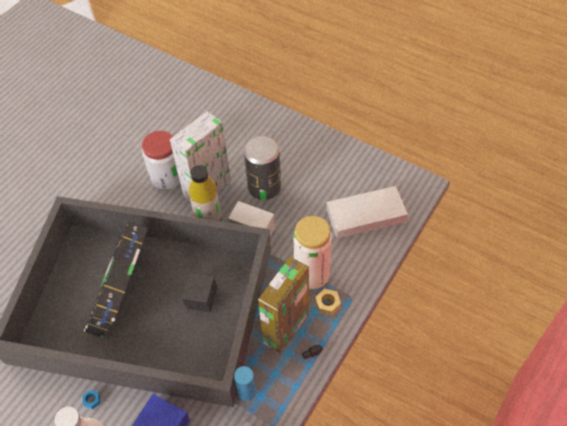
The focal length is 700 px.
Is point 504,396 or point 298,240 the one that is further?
point 504,396

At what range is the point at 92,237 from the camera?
4.354 ft

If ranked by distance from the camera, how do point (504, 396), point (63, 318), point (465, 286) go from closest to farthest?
1. point (63, 318)
2. point (504, 396)
3. point (465, 286)

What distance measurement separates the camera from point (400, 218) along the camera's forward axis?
1.316m

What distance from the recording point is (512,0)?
8.736 feet

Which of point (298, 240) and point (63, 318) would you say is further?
point (63, 318)

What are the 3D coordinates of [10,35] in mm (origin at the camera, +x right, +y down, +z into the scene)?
(-641, -417, 1650)

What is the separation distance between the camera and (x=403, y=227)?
132.6cm

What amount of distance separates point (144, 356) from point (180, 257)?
7.75 inches

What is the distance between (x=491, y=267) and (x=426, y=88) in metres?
0.715

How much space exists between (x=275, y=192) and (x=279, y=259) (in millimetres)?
142

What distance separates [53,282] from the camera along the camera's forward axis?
127.5 cm

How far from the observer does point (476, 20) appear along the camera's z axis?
2.605 meters

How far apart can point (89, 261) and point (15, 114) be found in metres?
0.429

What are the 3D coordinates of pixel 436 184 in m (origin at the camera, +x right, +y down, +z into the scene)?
(0.300, -0.056, 1.380)

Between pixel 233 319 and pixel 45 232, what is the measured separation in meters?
0.369

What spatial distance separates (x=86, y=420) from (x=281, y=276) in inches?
13.63

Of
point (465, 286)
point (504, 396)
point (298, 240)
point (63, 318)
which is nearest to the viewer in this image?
point (298, 240)

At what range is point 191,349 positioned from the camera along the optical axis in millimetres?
1196

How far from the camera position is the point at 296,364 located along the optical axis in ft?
3.865

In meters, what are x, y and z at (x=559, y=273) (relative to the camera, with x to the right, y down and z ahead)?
(0.788, 0.173, 2.008)

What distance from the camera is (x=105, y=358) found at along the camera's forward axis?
1.191m

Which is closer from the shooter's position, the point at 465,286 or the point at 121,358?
the point at 121,358
